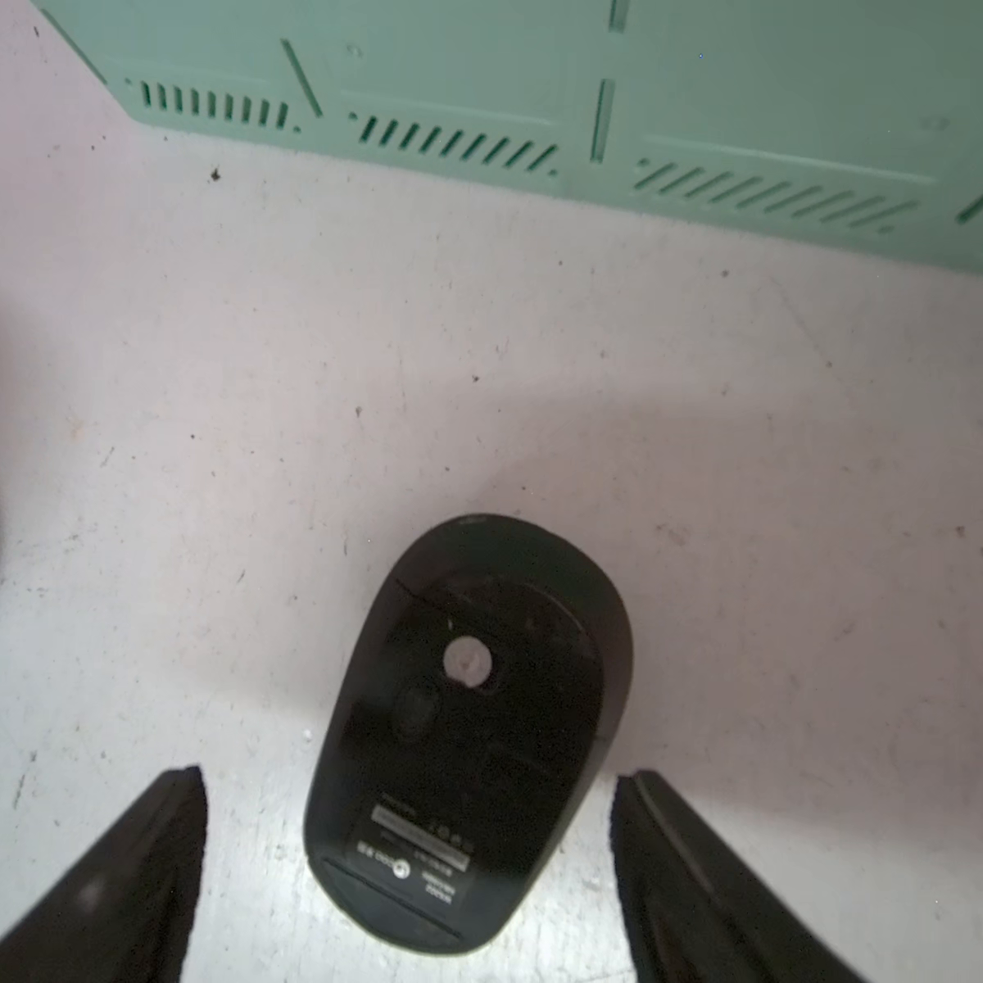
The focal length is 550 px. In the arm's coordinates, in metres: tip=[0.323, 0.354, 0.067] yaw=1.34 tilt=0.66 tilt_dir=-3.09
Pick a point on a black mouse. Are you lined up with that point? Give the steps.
Black mouse: at (475, 718)
Spot straight below the gripper: (450, 756)
Gap right in the picture ≈ 0.005 m
Gap up in the picture ≈ 0.008 m
Picture right, in the arm's axes = (cos(yaw), sin(yaw)) = (cos(1.34), sin(1.34)) = (0.229, 0.973)
Picture up, in the arm's axes = (-sin(yaw), cos(yaw)) = (-0.973, 0.229)
Move = gap right × picture right + gap up × picture up = 0.005 × (0.229, 0.973) + 0.008 × (-0.973, 0.229) = (-0.007, 0.007) m
New position = tip + move = (0.323, 0.354) + (-0.007, 0.007) = (0.316, 0.361) m
Distance to move = √((-0.007)² + 0.007²) = 0.010 m
Lined up (within 0.02 m)? 0.010 < 0.02, so yes
